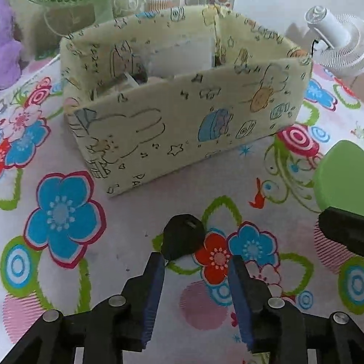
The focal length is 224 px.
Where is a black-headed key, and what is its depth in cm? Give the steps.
Location: (183, 237)
Edge pixels: (162, 243), (204, 227)
Size in the image = sqrt((204 - 162)^2 + (243 - 227)^2) = 45 px
Actual size ≈ 3.5 cm
Distance from the camera = focal length * actual size / size in the image = 224 * 3.5 / 45 = 17.4 cm
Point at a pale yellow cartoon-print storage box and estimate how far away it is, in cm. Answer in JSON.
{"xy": [192, 122], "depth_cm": 14.6}
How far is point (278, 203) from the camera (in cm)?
19.0
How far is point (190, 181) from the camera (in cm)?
19.5
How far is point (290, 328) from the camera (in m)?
0.060
